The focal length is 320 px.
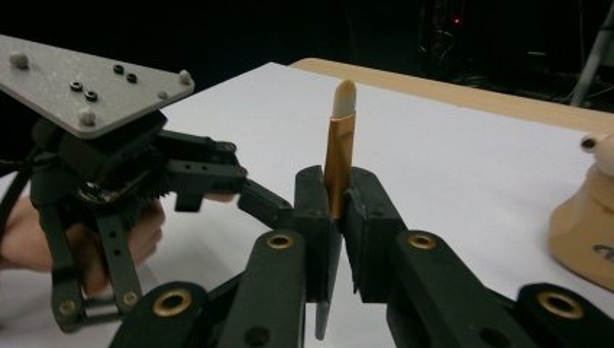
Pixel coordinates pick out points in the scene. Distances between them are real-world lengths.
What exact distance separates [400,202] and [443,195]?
0.039 metres

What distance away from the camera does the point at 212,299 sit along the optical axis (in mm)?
62

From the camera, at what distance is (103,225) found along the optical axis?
14.8 centimetres

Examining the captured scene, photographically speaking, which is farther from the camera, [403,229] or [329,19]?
[329,19]

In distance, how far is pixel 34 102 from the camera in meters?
0.112

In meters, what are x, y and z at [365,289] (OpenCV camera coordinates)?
(0.015, 0.029, 0.080)

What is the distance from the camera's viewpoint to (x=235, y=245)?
27.4cm

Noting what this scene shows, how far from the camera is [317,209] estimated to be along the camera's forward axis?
0.265ft

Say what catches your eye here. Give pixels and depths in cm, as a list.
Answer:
- brush (338, 155): 9.3 cm

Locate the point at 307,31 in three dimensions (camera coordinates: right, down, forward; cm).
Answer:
(1.0, -66.0, 144.3)

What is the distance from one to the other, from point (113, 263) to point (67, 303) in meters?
0.021

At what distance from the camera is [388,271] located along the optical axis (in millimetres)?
77

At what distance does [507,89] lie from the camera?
1671 mm

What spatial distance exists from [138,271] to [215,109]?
30.6 cm

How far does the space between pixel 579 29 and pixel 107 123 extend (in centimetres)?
189.2

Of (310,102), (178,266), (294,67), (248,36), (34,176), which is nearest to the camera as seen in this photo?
(34,176)

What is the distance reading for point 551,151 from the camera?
0.304m

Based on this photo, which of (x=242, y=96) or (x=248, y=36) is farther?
(x=248, y=36)
